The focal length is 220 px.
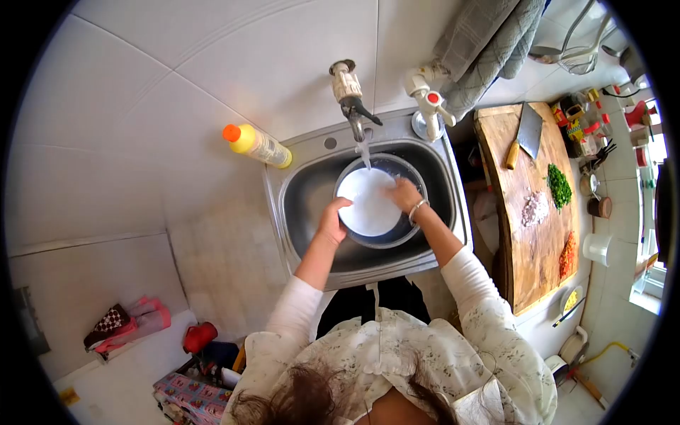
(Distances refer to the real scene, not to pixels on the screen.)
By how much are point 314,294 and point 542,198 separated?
705 millimetres

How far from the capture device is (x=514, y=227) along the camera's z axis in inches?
19.44

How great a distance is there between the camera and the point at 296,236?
23.67 inches

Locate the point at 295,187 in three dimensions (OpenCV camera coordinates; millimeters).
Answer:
(-123, -72, 613)

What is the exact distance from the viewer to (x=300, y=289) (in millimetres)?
382

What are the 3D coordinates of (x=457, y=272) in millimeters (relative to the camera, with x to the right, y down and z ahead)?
(212, 107, 340)

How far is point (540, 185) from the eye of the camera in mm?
475

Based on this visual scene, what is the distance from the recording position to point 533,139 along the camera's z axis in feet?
1.515

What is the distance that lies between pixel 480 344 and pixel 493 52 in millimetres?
374

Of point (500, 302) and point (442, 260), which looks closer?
point (500, 302)

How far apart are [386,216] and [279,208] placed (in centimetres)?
26.9

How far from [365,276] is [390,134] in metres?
0.357

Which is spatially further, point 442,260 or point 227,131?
point 442,260

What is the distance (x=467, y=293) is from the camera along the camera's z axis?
31.9 centimetres

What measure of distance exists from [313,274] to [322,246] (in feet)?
0.193

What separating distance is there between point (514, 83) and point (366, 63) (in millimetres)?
593

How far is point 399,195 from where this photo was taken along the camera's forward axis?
434mm

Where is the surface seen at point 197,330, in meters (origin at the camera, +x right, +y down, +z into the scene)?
(-1.133, 0.945, 1.289)

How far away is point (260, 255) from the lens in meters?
1.462

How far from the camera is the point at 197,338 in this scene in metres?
1.241
